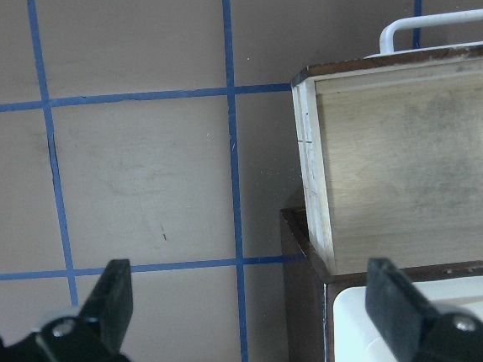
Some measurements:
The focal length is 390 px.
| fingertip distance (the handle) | 0.342 m. |
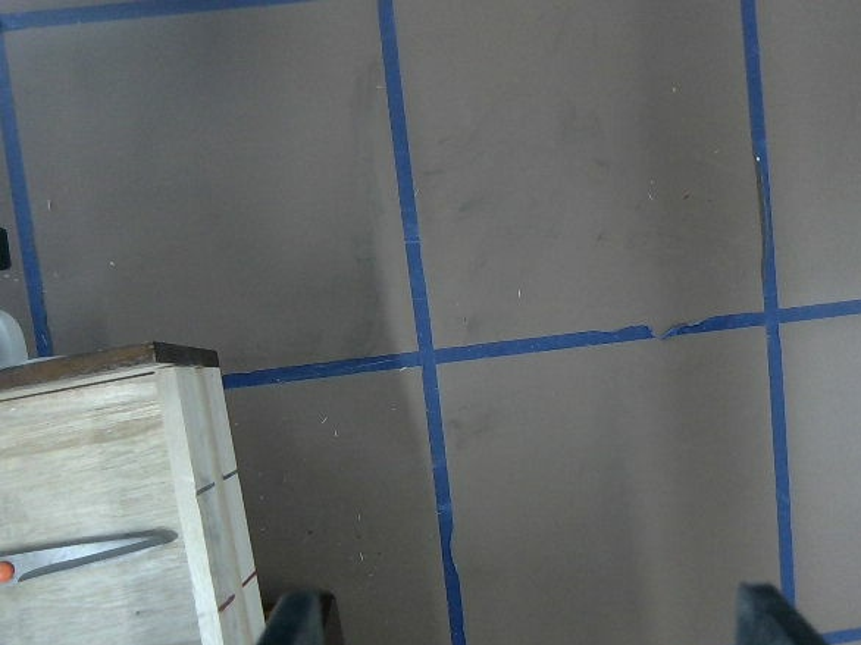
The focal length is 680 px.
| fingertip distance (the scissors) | 0.290 m. |
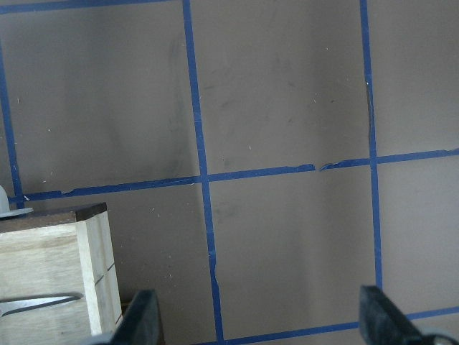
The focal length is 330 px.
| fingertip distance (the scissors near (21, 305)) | 0.287 m. |
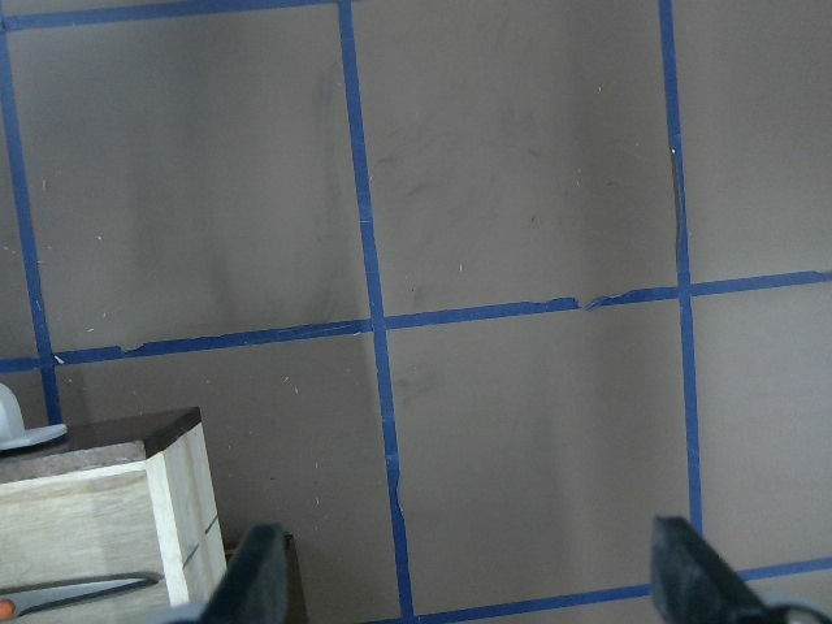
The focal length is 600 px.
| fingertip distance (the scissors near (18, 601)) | 0.306 m. |
